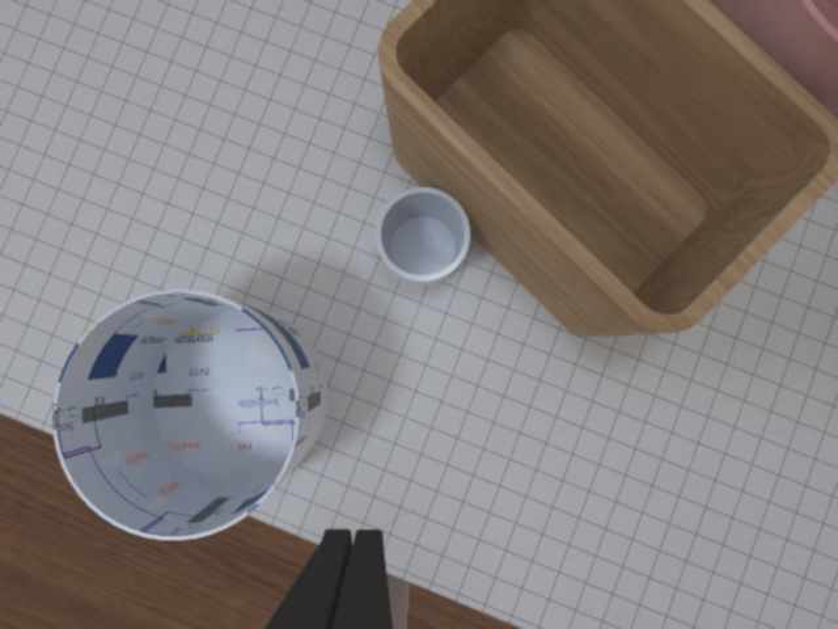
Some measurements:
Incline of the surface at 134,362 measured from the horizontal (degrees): 88 deg
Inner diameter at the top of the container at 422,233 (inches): 1.8 inches
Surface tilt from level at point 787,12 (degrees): 90 deg
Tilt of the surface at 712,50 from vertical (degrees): 0 deg
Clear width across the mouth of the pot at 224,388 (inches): 4.5 inches
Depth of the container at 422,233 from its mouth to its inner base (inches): 1.8 inches
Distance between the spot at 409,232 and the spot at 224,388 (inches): 6.0 inches
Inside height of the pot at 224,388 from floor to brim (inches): 3.4 inches
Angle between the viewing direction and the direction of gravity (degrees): 3 deg
